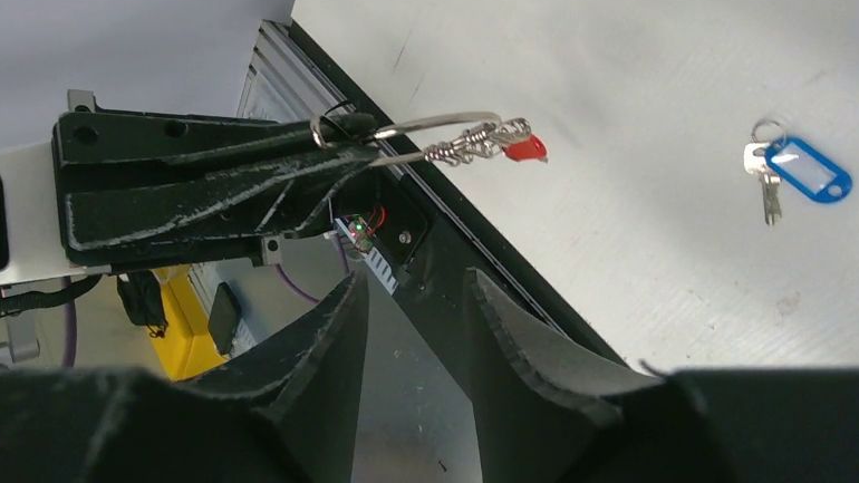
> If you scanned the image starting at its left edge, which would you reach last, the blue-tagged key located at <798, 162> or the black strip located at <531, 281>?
the blue-tagged key
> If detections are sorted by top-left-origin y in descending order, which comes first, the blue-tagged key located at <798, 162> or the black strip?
the black strip
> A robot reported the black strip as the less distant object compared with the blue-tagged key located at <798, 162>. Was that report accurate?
no
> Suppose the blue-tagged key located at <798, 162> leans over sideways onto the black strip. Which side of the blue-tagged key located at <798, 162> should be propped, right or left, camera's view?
left
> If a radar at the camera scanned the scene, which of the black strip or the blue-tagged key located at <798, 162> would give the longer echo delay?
the black strip
